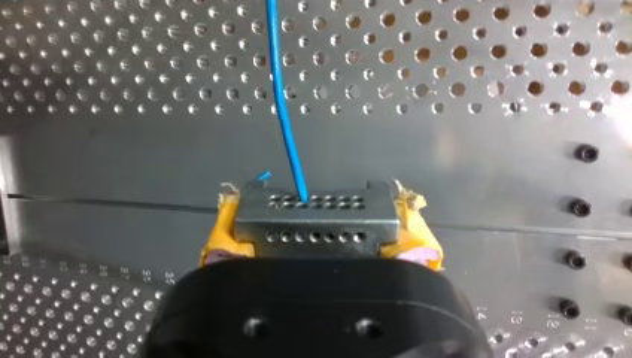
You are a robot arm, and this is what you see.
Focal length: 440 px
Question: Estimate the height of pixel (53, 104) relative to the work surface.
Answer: 0.0 inches.

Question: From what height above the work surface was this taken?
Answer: 10.7 inches.

